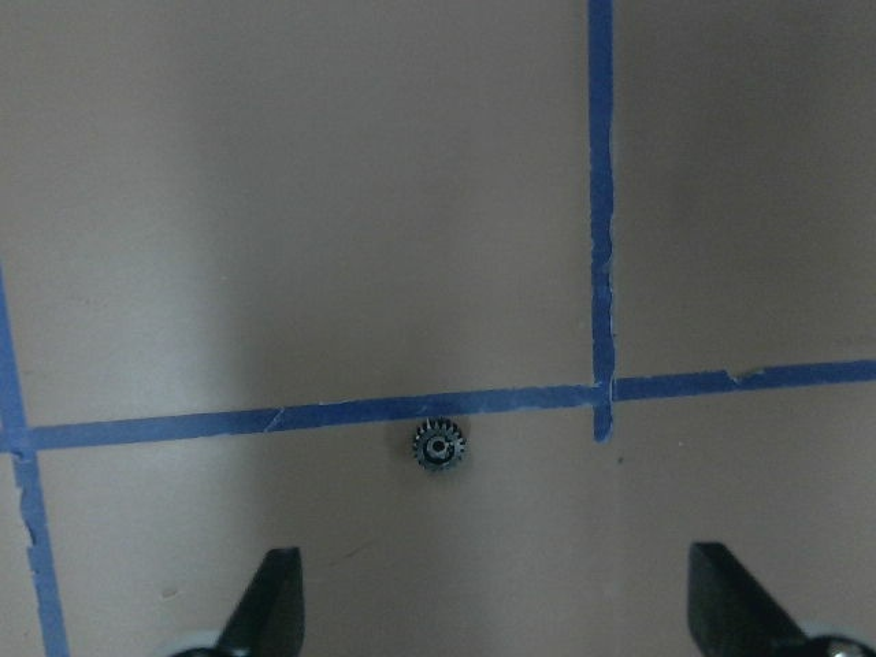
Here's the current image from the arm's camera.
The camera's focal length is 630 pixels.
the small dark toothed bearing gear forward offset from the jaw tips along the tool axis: 10.8 centimeters.
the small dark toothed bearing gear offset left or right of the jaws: Left 1.4 centimeters.
